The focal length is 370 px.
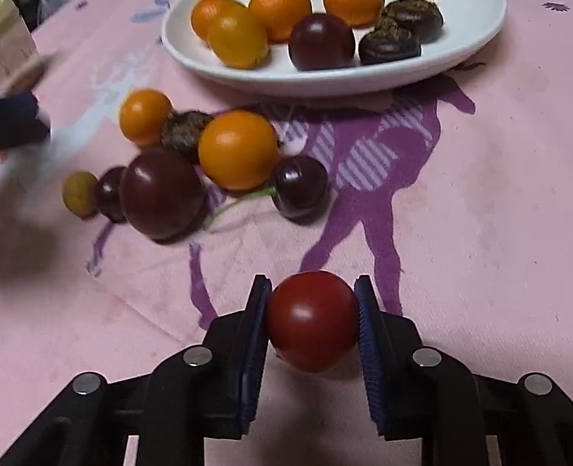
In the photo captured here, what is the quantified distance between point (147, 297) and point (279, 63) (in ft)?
0.530

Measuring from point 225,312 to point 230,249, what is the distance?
0.099 ft

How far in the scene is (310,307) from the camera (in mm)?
104

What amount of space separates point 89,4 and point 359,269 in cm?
54.2

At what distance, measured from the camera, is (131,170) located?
15.9 centimetres

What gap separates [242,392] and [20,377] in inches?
6.33

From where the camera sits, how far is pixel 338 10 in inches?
8.73

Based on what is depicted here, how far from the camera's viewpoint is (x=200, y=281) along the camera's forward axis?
0.163m

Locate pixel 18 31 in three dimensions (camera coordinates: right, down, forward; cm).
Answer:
(-29.5, -20.2, 27.9)

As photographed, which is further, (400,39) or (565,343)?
(400,39)

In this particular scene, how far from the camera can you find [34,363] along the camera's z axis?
15.5 centimetres

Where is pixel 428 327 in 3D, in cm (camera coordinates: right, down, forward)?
(5.2, 3.7, 13.0)

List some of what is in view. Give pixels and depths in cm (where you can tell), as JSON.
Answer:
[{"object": "white plate", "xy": [481, 22]}, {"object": "red tomato", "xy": [311, 320], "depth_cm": 10.3}]

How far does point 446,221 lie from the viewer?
0.150m

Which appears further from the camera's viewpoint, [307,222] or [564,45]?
[564,45]

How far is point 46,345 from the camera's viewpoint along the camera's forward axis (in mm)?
159

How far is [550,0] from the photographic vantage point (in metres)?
0.220

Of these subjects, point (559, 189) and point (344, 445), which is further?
point (559, 189)
